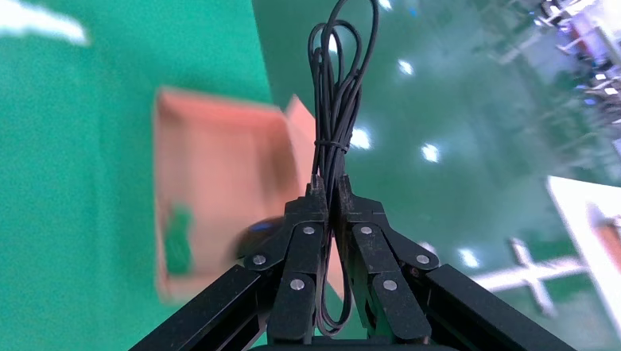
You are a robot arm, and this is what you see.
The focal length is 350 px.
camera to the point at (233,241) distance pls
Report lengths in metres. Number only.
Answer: 0.414
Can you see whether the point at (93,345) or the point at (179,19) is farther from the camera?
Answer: point at (179,19)
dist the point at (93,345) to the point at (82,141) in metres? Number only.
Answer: 0.206
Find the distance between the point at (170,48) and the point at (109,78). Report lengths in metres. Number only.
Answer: 0.097
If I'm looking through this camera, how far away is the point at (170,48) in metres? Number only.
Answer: 0.471
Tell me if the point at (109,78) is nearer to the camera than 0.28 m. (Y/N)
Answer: N
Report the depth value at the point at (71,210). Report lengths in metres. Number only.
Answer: 0.346
